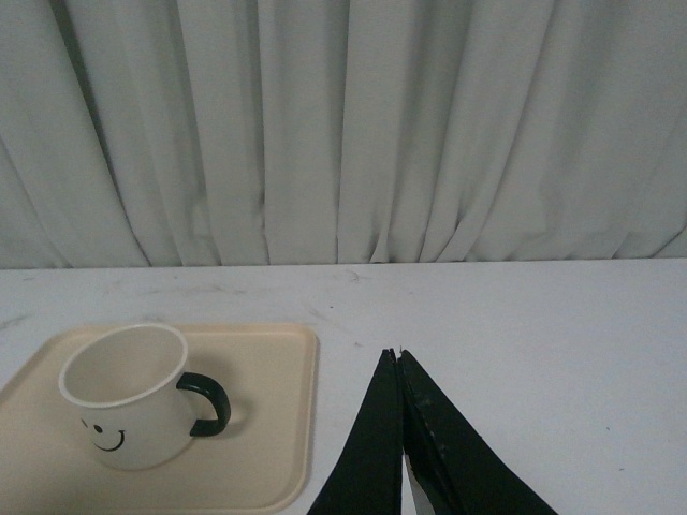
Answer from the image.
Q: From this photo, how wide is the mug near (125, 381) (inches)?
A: About 3.3 in.
